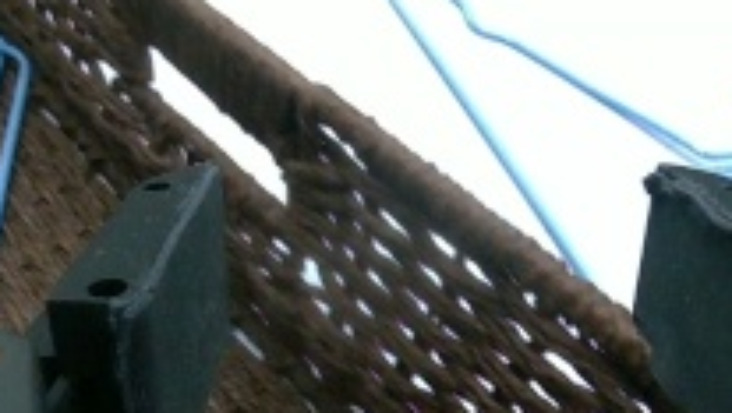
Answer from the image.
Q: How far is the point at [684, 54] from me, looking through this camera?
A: roughly 44 cm
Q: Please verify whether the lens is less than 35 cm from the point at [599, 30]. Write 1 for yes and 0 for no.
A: 0
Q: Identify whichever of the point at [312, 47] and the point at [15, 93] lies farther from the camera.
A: the point at [312, 47]
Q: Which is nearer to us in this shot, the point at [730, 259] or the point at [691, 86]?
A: the point at [730, 259]
